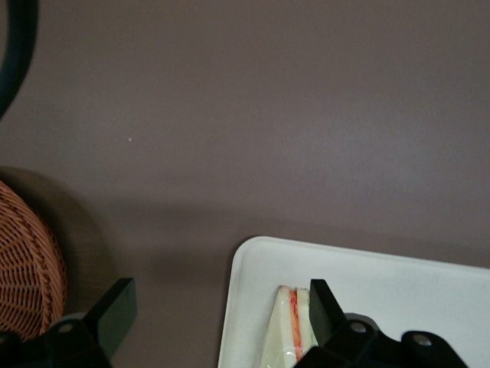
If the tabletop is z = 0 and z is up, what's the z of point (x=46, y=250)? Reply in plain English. It's 5.7 cm up.
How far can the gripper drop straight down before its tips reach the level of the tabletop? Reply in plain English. I'd estimate 17.8 cm.
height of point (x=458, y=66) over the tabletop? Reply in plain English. Its height is 0.0 cm.
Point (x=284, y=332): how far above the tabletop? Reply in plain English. It's 3.4 cm up.
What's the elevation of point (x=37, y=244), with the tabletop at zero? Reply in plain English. Its height is 5.8 cm.
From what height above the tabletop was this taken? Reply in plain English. It's 33.9 cm up.
